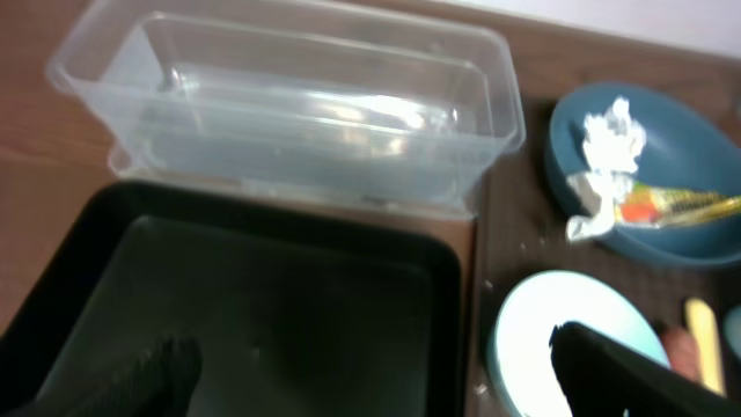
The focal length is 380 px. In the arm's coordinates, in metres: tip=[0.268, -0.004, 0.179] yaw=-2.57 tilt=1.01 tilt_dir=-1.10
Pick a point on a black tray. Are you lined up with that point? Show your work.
Black tray: at (315, 300)
Where the gripper would land if lowered straight down: (328, 401)
Offset right in the image ≈ -0.014 m
Offset up in the image ≈ 0.070 m
Image right, in the arm's axes = (cos(yaw), sin(yaw)) = (cos(-2.57), sin(-2.57)) = (-0.841, -0.541)
Image up, in the arm's axes = (-sin(yaw), cos(yaw)) = (0.541, -0.841)
Move = offset right · image right + offset up · image up = -0.014 · (-0.841, -0.541) + 0.070 · (0.541, -0.841) = (0.050, -0.051) m
Goal = tip + move = (0.268, -0.004) + (0.050, -0.051) = (0.318, -0.055) m
Length of the move = √(0.050² + (-0.051)²) = 0.071 m
Lined up (within 0.02 m)? 0.071 ≥ 0.02, so no
